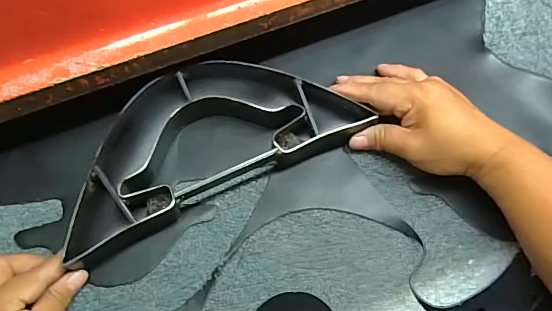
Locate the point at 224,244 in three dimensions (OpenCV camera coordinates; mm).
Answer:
(-43, 74, 352)

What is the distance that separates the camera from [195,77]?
40.0 cm

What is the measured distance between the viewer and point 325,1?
0.385 m

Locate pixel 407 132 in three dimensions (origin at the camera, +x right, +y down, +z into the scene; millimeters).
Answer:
(108, -19, 350)

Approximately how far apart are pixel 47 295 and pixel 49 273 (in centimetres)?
1.6

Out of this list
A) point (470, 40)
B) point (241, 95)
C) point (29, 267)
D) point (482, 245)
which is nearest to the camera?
point (29, 267)

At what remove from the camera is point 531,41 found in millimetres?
444

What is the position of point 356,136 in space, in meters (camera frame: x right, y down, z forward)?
(0.072, -0.017, 0.379)

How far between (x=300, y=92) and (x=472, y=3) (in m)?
0.233

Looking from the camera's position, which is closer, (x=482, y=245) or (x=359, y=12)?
(x=482, y=245)

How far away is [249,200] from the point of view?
0.368 metres

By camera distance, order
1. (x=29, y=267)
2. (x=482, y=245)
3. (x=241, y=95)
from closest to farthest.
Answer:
(x=29, y=267)
(x=482, y=245)
(x=241, y=95)

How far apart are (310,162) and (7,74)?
255 mm

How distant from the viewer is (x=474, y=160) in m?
0.330

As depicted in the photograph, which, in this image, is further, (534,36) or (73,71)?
(534,36)

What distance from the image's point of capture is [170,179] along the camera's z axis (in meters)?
0.369

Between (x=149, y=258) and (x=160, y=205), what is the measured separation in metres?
0.044

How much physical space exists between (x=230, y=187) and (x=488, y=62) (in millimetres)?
288

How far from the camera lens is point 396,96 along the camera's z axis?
0.346 metres

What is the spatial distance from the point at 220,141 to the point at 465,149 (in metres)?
0.210

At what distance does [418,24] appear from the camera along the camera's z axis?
17.73 inches

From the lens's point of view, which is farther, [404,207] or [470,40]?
[470,40]

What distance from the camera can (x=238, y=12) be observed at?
0.365m
